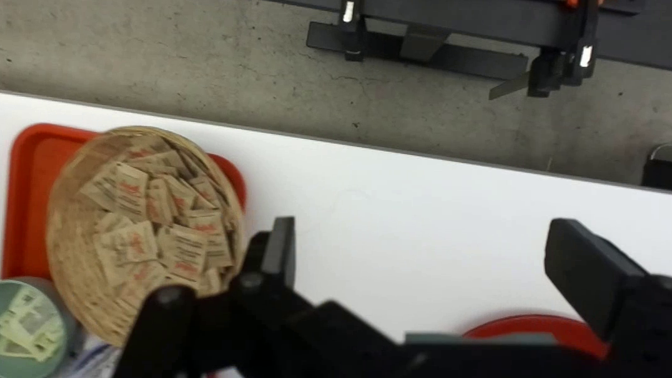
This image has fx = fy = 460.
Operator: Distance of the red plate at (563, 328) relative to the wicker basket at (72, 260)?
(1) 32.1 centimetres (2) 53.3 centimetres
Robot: (2)
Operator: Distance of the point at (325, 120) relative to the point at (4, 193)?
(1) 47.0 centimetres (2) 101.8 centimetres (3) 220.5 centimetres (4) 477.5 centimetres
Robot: (2)
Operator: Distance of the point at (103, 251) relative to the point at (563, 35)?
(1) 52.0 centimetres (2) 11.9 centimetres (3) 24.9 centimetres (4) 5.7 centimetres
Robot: (1)
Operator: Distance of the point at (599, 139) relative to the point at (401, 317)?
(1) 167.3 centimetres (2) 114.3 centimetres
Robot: (2)
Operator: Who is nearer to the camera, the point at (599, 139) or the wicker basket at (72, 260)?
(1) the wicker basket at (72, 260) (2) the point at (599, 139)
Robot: (1)
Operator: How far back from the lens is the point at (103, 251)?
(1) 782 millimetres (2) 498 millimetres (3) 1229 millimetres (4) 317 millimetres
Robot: (2)
